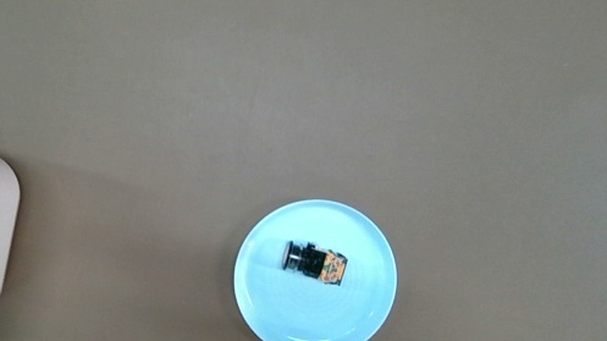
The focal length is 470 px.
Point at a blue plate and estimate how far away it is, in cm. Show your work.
Position in the image: (308, 318)
Opposite edges: (235, 279), (396, 279)
Span in the image = 396 - 235 = 161 px
True span ≈ 18.6 cm
Distance = focal length × true span / span in the image = 470 × 18.6 / 161 = 54.3 cm
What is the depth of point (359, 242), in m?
0.549
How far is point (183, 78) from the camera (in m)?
0.541
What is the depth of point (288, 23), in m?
0.532
